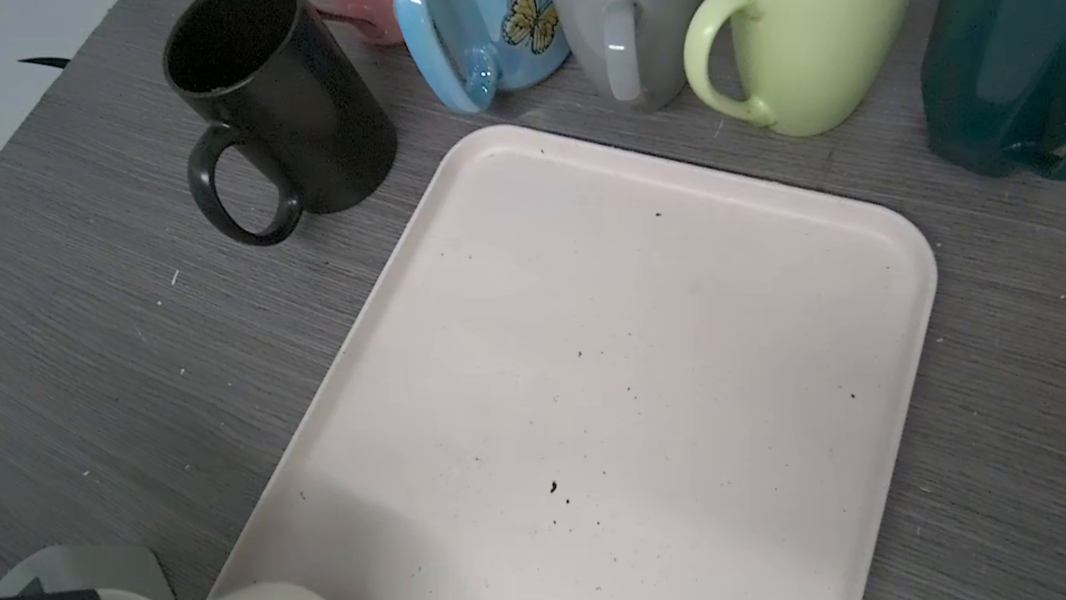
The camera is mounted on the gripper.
the black mug at (261, 71) measured width = 9cm.
camera range to the black mug at (261, 71) = 29cm.
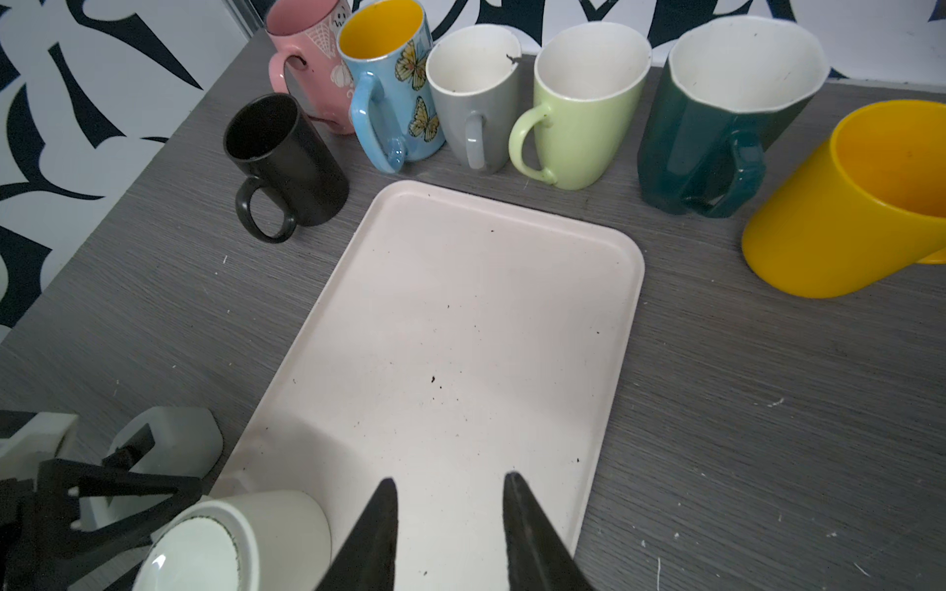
camera range to the tray = 28cm.
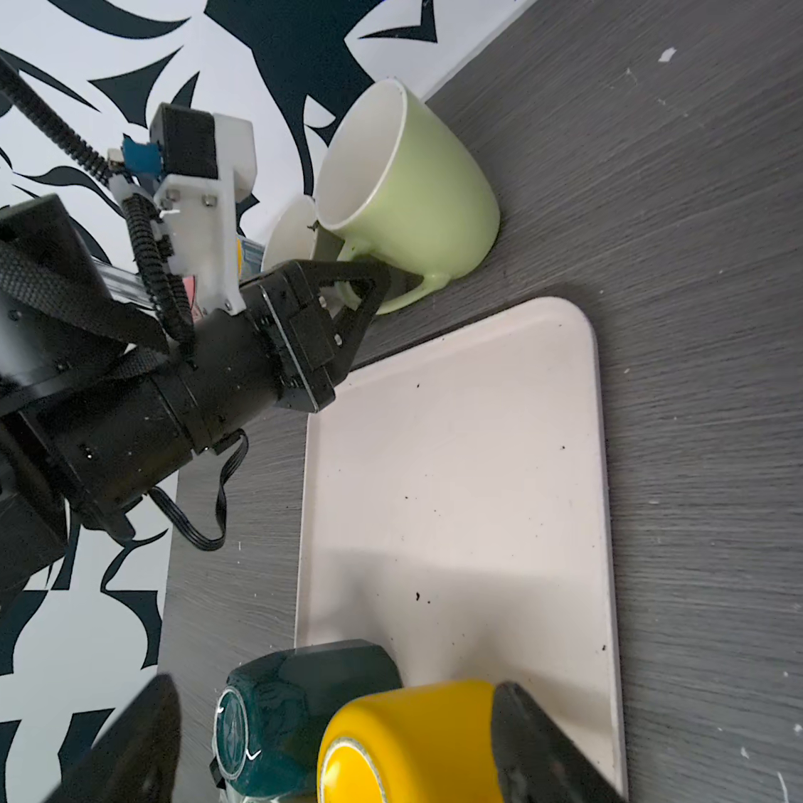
camera range to the yellow cup at (410, 795) = 20cm.
